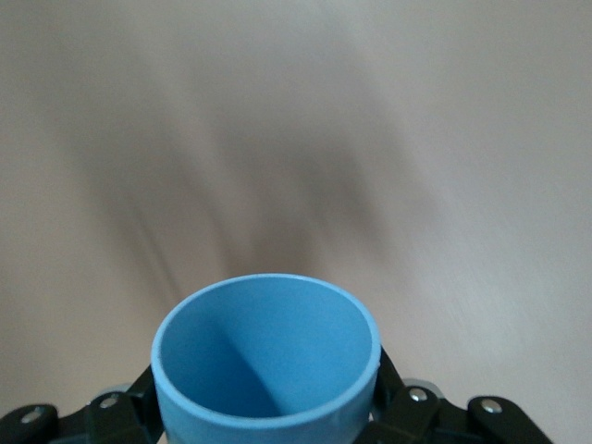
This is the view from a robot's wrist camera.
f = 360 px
The distance from the camera to point (530, 53) is two hundred twenty-six millimetres.
The camera is separated from point (556, 369) by two hundred thirty-four millimetres.
The distance between the lens and point (114, 18) is two hundred ninety-eight millimetres.
Measured from the camera, the cup near (266, 355) is one hundred fifty-nine millimetres away.
Looking at point (235, 321) and point (462, 296), what sits nearer the lens is point (235, 321).
Point (420, 368) appears at a camera distance of two hundred fifty-five millimetres.
The z-distance from the camera to point (142, 261) is three hundred six millimetres.
The segment joining the cup near (266, 355) and point (462, 296) has a length of one hundred fifty-four millimetres.
